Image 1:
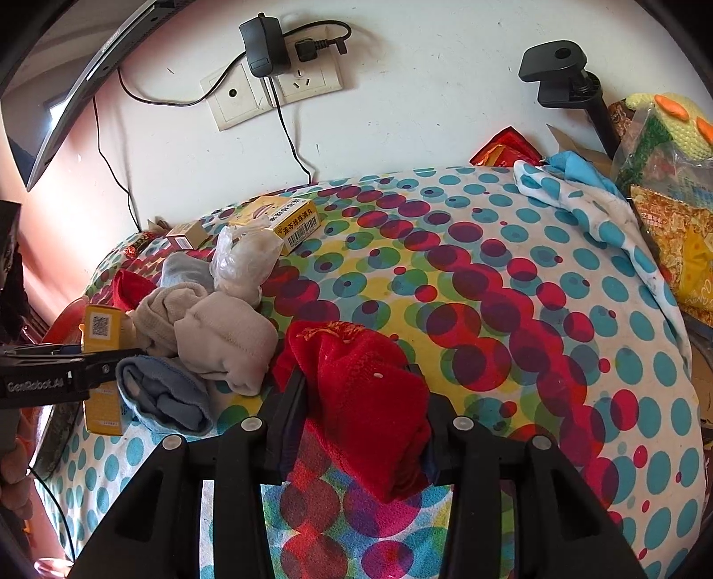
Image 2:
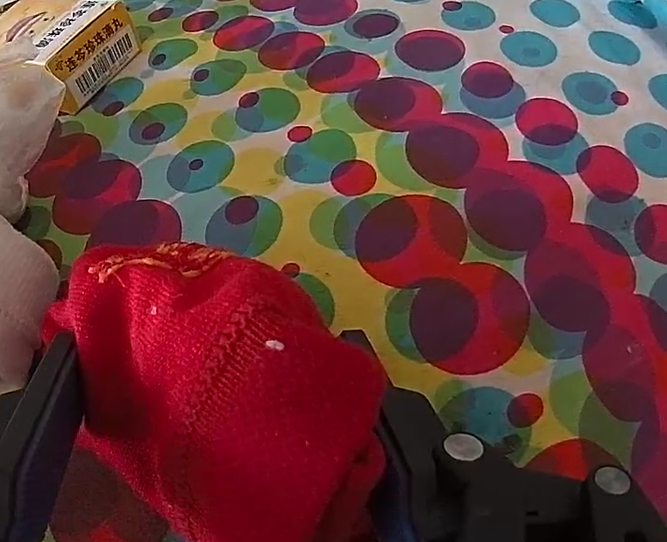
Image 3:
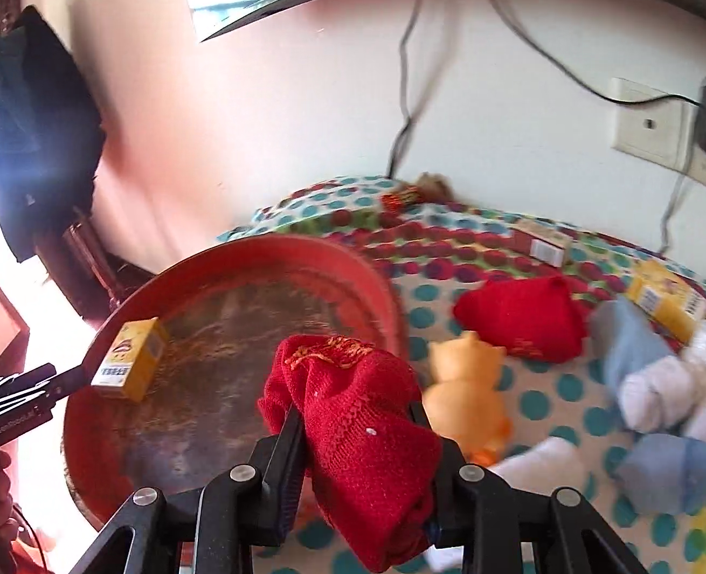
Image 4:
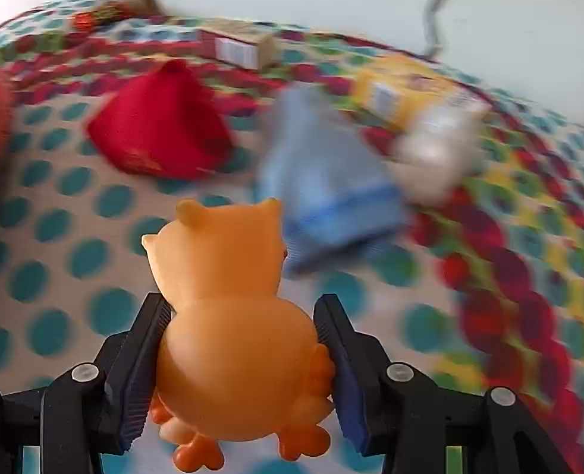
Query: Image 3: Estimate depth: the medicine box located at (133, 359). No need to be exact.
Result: 251mm.
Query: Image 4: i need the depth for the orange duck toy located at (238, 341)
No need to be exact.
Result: 83mm.
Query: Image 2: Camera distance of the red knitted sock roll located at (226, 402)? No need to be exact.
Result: 83mm.
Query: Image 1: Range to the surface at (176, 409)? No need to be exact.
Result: 115mm.
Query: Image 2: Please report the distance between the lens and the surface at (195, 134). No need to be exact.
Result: 190mm.
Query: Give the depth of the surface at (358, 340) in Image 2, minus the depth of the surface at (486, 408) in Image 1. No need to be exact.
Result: 25mm.
